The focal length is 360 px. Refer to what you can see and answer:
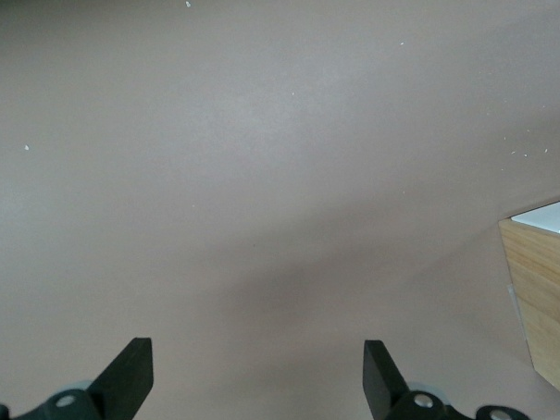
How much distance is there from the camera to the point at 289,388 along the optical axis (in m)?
0.580

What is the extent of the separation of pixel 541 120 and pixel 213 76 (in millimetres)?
473

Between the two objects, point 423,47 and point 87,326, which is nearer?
point 423,47

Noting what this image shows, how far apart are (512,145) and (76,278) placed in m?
0.690

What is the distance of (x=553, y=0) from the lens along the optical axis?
484mm

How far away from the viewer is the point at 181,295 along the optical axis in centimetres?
56.2

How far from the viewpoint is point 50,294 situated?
0.569 meters

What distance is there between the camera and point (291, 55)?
1.656 ft

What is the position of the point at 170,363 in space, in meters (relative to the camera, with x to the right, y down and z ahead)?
(-0.177, 0.249, 0.580)

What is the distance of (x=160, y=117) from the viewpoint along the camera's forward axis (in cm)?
52.3

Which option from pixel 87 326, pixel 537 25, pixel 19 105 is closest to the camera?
pixel 537 25

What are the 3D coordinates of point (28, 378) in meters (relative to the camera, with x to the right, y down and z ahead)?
(-0.417, 0.280, 0.592)

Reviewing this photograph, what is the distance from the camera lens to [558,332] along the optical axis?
0.469 metres

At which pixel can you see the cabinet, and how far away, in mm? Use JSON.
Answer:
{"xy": [548, 300], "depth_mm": 469}

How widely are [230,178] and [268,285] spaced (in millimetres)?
175

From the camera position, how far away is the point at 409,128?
0.514 m

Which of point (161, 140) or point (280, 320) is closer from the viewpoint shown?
point (161, 140)

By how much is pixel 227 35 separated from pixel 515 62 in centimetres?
40.5
